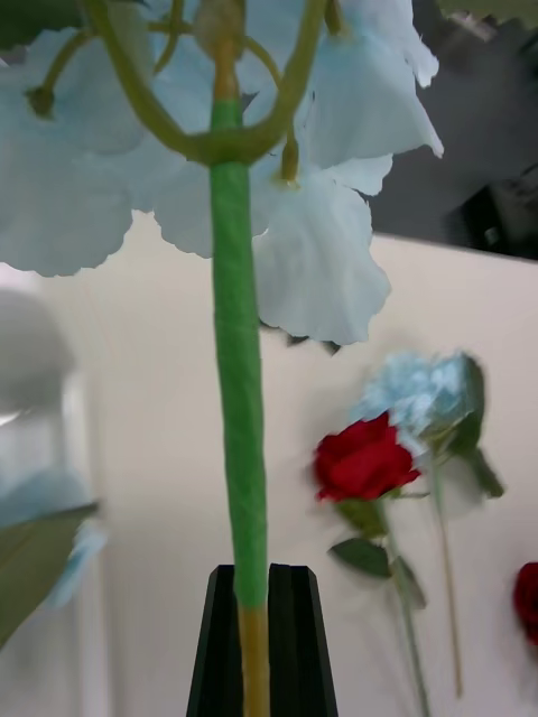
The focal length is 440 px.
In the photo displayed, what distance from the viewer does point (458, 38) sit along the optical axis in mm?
3549

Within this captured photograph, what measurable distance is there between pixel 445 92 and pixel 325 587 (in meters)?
3.521

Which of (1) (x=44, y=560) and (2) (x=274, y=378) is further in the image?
(2) (x=274, y=378)

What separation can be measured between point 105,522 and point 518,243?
2.428 meters

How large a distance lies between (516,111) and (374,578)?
14.091ft

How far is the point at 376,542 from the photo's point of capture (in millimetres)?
398

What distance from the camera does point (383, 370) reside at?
0.466 meters

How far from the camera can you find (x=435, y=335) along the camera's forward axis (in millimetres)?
565

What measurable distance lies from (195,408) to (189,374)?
0.097ft

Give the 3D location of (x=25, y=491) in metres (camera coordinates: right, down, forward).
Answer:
(-0.117, 0.064, 0.212)

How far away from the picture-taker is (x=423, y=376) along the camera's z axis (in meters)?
0.411

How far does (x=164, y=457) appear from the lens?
0.335 metres

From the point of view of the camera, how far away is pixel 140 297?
0.377 m

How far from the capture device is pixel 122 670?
27.1cm

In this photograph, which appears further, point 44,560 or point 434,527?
point 434,527

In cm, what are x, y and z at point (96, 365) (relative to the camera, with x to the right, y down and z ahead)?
(-13.0, 0.5, 33.6)

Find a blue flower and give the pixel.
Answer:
(279, 168)

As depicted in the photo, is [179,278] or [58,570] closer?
[58,570]
